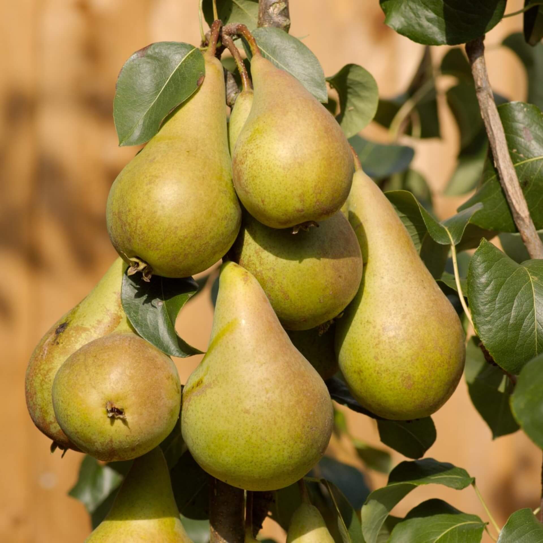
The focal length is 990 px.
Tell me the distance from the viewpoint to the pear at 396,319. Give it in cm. 47.2 centimetres
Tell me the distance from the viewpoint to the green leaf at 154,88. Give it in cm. 47.5 centimetres
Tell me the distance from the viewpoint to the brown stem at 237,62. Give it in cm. 48.0 centimetres
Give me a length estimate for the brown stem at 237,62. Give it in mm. 31 millimetres
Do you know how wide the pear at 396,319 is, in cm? 5.6 centimetres
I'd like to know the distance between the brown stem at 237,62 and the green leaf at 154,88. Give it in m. 0.042 metres
